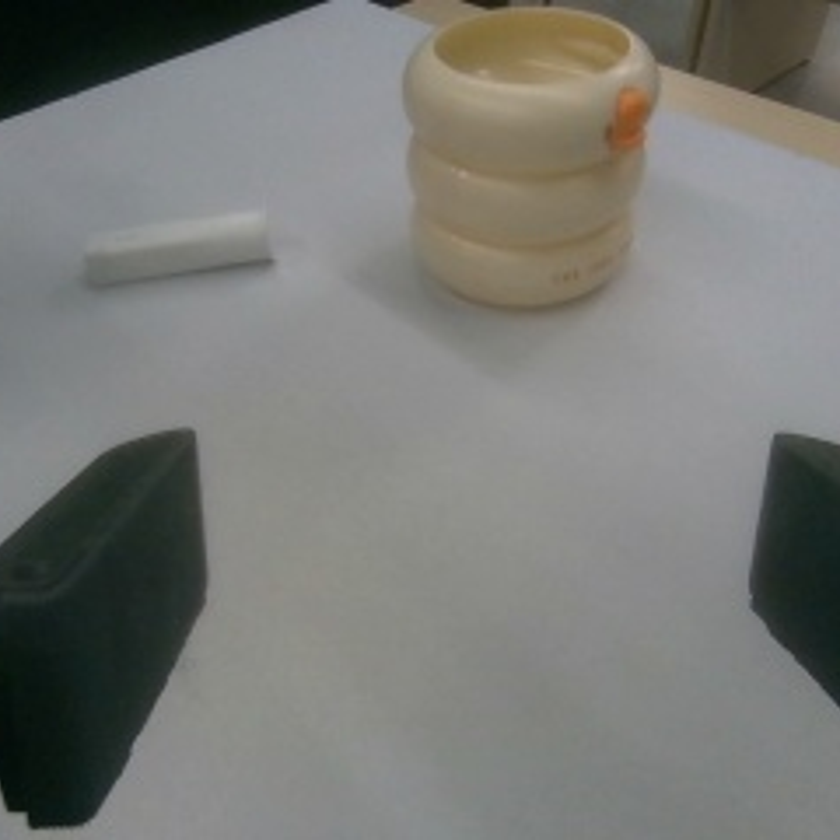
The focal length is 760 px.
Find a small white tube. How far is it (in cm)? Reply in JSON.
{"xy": [166, 250], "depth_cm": 36.4}
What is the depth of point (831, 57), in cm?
217.8
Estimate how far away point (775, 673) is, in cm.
22.6
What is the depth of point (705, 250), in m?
0.374
